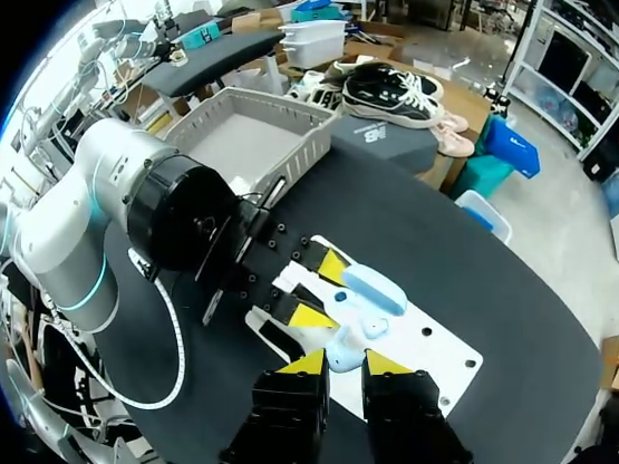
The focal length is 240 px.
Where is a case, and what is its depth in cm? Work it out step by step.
Position in the image: (369, 291)
Edges: (346, 269), (406, 307)
Span in the image = √((406 - 346)² + (307 - 269)²) = 71 px
True span ≈ 4.5 cm
Distance from the camera = focal length × true span / span in the image = 240 × 4.5 / 71 = 15.2 cm
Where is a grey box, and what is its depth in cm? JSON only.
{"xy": [249, 138], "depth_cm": 42.2}
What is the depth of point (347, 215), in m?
0.351
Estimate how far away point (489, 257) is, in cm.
32.4
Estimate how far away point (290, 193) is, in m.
0.369
